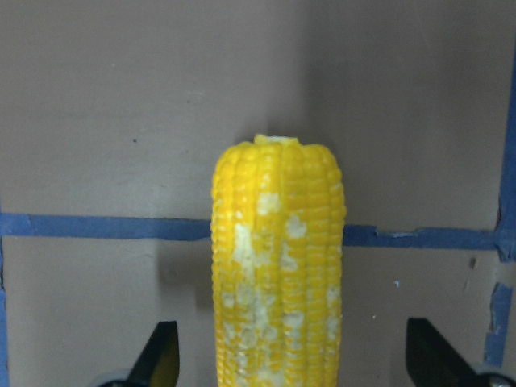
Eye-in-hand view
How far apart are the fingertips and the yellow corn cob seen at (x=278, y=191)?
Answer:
The gap is 7.1 cm.
